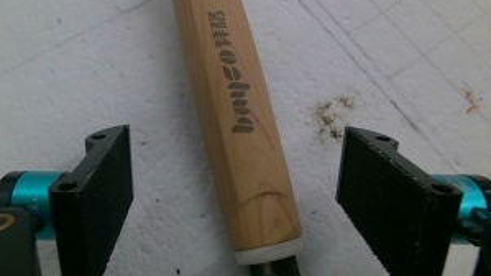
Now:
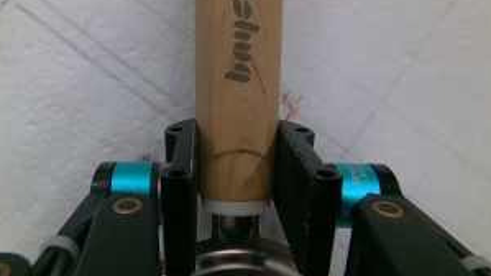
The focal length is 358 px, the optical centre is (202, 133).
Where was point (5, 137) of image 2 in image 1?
hidden
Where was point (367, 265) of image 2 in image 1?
on the gripper
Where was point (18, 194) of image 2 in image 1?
hidden
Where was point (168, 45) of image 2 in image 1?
[377, 25]
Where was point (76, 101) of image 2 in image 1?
[291, 37]
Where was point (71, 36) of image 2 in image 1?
out of view
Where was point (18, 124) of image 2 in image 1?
hidden
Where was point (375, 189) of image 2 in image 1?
on the gripper
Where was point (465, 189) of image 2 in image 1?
out of view
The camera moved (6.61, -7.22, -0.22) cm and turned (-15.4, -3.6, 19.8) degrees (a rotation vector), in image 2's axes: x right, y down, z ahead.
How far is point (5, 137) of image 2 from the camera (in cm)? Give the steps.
Same point in image 1: hidden, so can't triangulate
Estimated depth ≈ 12.4 cm
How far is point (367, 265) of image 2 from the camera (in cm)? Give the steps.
Same point in image 1: it moves with the camera, so can't triangulate
Estimated depth ≈ 6.4 cm
